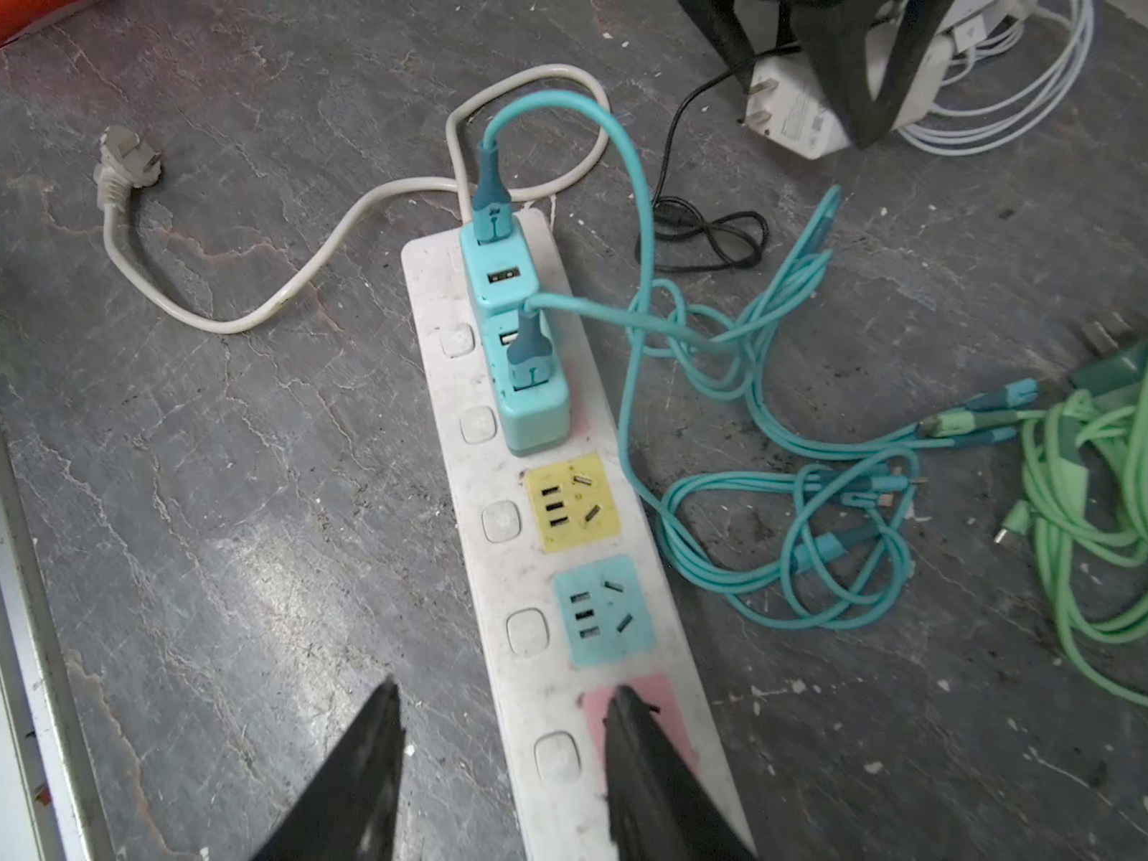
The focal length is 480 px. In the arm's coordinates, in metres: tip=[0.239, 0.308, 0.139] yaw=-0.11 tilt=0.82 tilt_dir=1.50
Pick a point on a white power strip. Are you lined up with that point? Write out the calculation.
White power strip: pixel (551, 643)
Going straight down, the gripper lands at: (512, 663)
Gap right in the picture ≈ 0.015 m
Gap up in the picture ≈ 0.006 m
Picture right, in the arm's axes = (cos(yaw), sin(yaw)) = (cos(-0.11), sin(-0.11)) = (0.994, -0.110)
Picture up, in the arm's axes = (-sin(yaw), cos(yaw)) = (0.110, 0.994)
Move = gap right · picture right + gap up · picture up = 0.015 · (0.994, -0.110) + 0.006 · (0.110, 0.994) = (0.016, 0.004) m
Goal = tip + move = (0.239, 0.308) + (0.016, 0.004) = (0.255, 0.312) m
Length of the move = √(0.016² + 0.004²) = 0.016 m
Lined up (within 0.02 m)? 0.016 < 0.02, so yes
